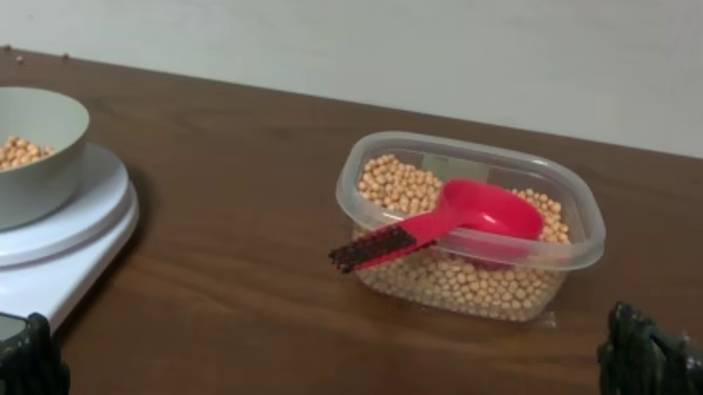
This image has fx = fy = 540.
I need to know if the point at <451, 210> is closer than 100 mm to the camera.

No.

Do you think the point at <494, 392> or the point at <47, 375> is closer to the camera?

The point at <47, 375>.

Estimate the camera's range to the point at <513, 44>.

572 mm.

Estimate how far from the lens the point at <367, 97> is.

621 mm.

